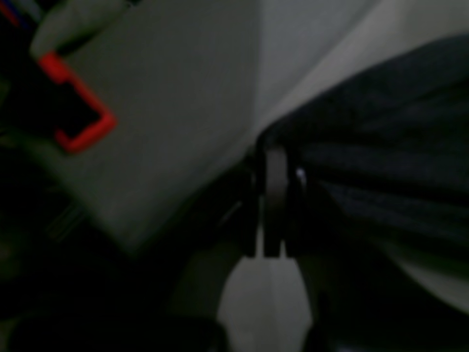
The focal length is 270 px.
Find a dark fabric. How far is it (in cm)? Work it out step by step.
Pixel: (431, 143)
Opposite edges: (415, 50), (415, 247)
Span in the image = 247 - 50 = 197 px
Actual span ≈ 12.2 cm
Depth = focal length × actual span / span in the image = 270 × 12.2 / 197 = 16.7 cm
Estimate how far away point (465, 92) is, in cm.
16.8
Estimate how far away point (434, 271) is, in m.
0.164
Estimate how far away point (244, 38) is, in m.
0.166
